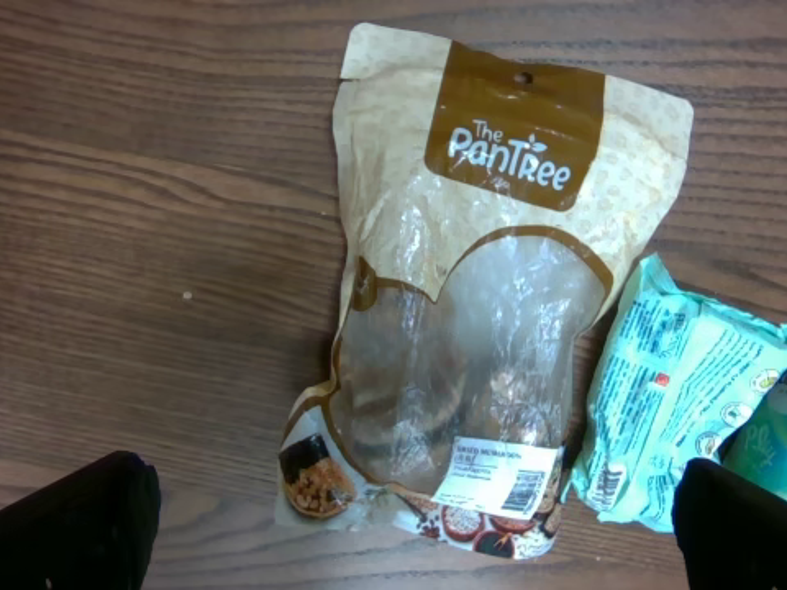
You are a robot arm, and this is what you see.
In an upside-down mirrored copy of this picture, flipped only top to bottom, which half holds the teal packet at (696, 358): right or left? Right.
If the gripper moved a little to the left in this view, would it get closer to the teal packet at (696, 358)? No.
